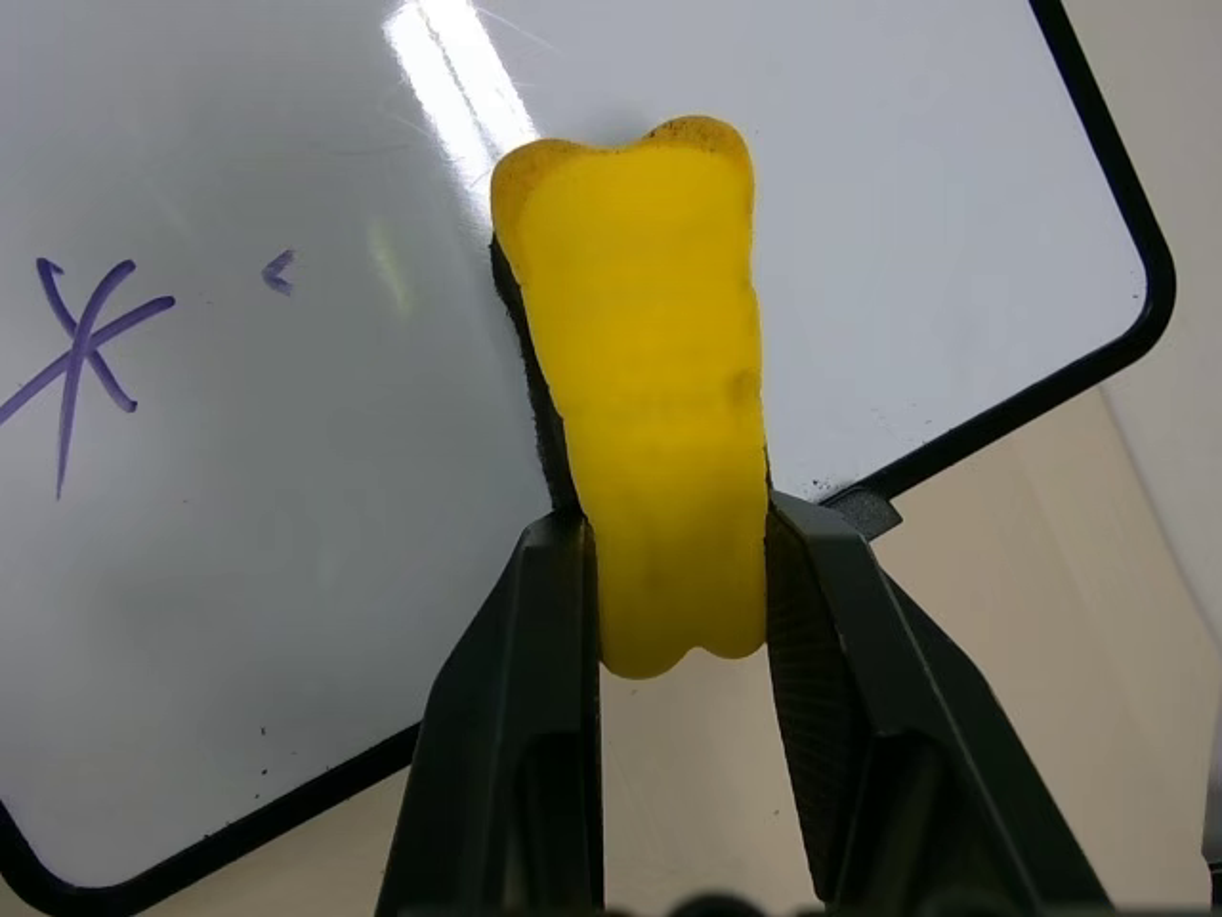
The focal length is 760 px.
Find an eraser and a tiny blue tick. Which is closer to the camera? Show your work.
Eraser: pixel (644, 440), depth ≈ 8.9 cm
Tiny blue tick: pixel (272, 274), depth ≈ 11.1 cm
Compare the depths: 8.9 < 11.1
Closer: eraser
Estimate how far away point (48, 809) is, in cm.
10.8
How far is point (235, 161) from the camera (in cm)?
11.0
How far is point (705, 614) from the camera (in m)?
0.091
